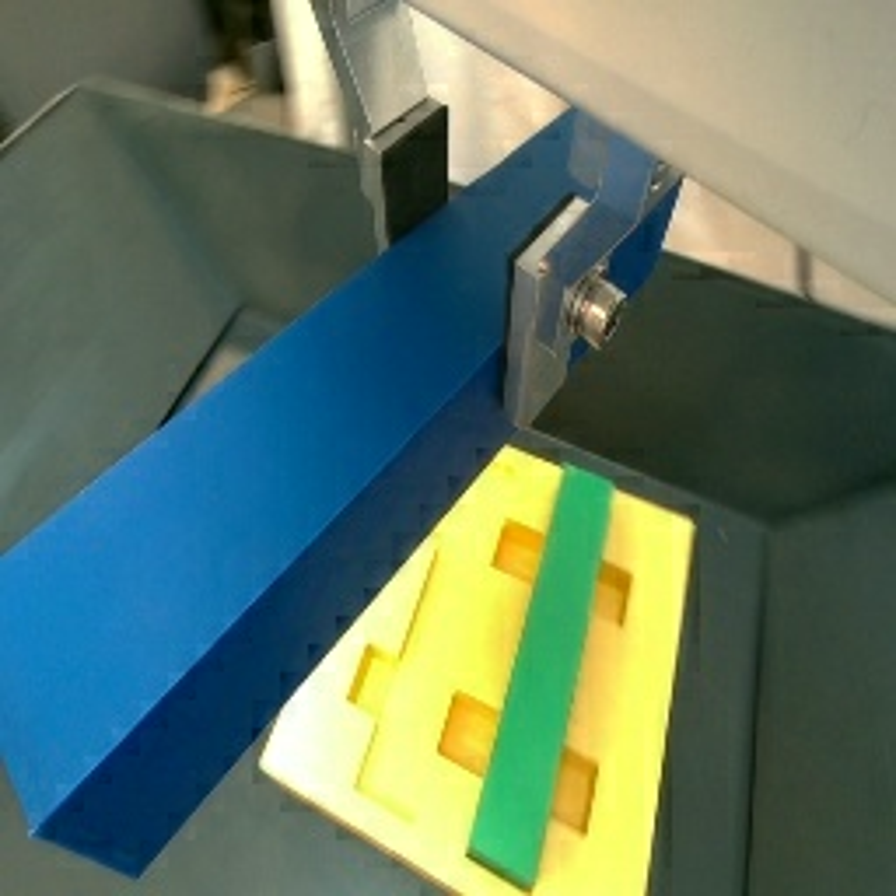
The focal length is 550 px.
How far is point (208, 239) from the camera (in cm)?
55.2
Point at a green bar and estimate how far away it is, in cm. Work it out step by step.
Location: (544, 666)
Edge pixels: (511, 670), (576, 683)
Span in pixels = √((576 − 511)² + (683 − 670)²) = 66 px
Actual span ≈ 3.9 cm
Distance = focal length × actual span ÷ span in pixels = 550 × 3.9 ÷ 66 = 32.5 cm
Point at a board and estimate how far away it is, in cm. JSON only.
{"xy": [666, 701], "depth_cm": 34.4}
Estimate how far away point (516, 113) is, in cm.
49.1
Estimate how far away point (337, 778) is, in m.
0.33
